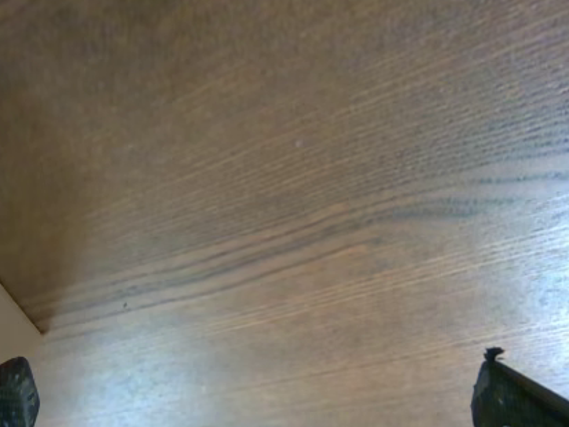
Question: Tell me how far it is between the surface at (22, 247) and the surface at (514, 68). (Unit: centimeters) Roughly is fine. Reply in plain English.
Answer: Somewhere around 28 centimetres.

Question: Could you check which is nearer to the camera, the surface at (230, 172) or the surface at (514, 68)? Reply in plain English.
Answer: Closer: the surface at (514, 68)

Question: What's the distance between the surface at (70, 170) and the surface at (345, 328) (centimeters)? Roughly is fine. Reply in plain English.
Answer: Somewhere around 18 centimetres.

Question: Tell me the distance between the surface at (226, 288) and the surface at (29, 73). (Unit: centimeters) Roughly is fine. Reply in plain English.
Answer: About 16 centimetres.

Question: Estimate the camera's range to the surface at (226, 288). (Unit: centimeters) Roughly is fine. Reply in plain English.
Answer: Around 26 centimetres.

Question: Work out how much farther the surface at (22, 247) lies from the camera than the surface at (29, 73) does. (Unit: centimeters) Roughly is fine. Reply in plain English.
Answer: The surface at (22, 247) is farther by 4 centimetres.

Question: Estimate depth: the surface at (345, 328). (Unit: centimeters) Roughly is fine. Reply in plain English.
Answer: 25 centimetres from the camera.

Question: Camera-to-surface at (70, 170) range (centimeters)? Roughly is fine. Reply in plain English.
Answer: 24 centimetres from the camera.

